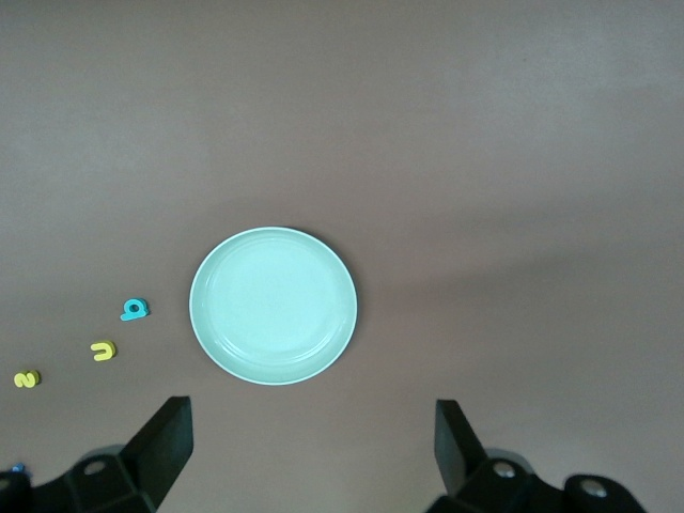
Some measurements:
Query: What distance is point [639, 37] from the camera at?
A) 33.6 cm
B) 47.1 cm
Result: B) 47.1 cm
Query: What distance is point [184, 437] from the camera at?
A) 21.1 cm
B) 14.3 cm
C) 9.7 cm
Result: B) 14.3 cm
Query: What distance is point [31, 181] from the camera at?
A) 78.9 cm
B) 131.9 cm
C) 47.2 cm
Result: C) 47.2 cm
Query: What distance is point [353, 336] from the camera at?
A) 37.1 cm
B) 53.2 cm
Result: B) 53.2 cm
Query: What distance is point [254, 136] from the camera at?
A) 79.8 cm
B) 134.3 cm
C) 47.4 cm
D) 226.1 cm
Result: C) 47.4 cm
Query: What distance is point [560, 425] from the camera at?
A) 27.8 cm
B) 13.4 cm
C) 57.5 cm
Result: C) 57.5 cm
